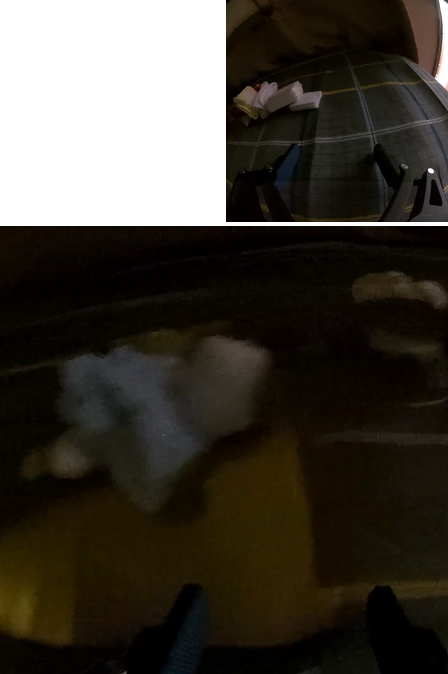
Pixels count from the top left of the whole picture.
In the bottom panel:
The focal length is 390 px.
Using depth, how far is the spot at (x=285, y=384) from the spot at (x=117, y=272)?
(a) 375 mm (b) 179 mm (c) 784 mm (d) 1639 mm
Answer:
a
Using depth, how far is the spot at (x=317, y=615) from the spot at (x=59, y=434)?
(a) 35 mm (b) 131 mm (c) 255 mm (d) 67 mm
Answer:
c
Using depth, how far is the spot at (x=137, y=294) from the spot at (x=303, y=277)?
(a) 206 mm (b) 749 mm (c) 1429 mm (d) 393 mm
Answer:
a
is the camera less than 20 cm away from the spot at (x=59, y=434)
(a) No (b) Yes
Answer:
a
